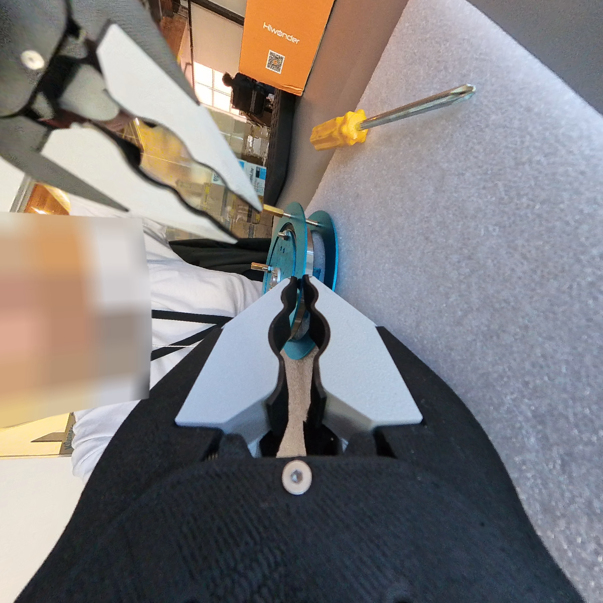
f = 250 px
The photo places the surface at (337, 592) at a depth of 3.8 cm.
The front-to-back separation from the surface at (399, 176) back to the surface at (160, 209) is 3.8 cm.
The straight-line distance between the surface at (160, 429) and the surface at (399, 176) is 12.7 cm.
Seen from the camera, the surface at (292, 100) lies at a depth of 39.5 cm.
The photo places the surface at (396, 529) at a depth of 4.3 cm.
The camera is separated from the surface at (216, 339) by 9.0 cm.
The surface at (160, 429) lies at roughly 6.3 cm from the camera.
